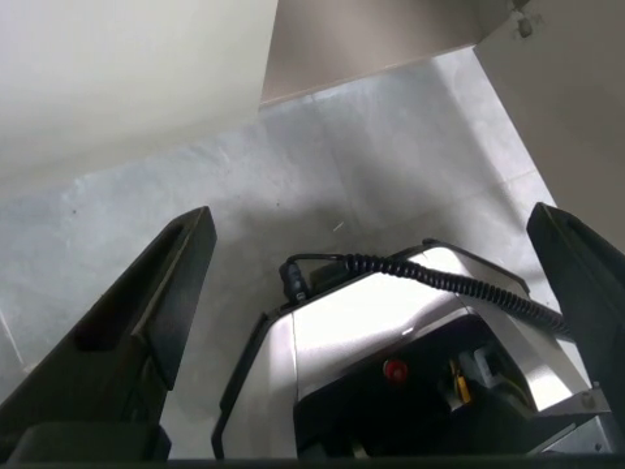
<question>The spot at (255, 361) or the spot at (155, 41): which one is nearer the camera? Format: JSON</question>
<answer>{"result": "spot at (155, 41)"}</answer>
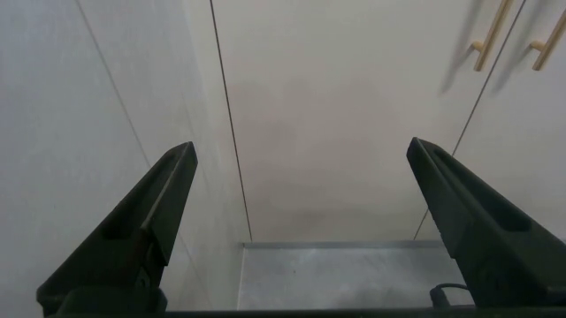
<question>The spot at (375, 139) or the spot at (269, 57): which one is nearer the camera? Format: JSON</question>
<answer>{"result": "spot at (269, 57)"}</answer>
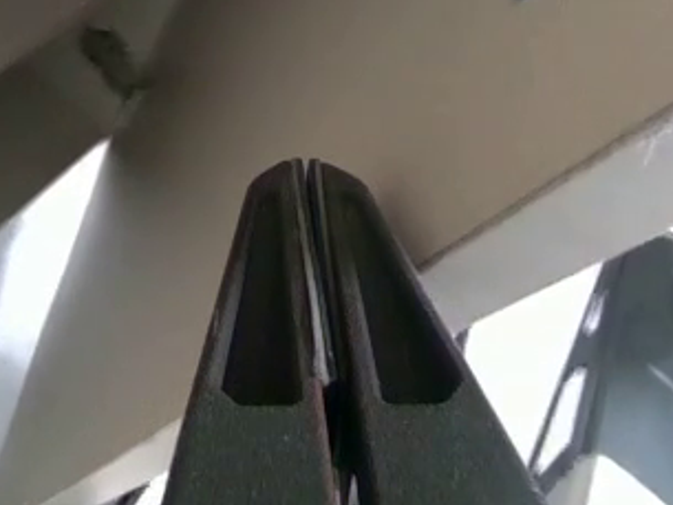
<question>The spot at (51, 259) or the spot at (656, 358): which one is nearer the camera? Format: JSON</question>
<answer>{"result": "spot at (656, 358)"}</answer>
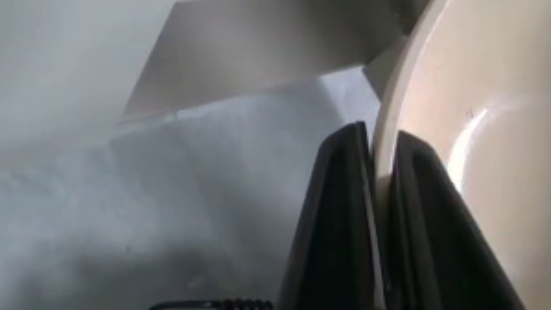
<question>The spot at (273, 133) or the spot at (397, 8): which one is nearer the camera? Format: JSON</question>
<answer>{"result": "spot at (397, 8)"}</answer>
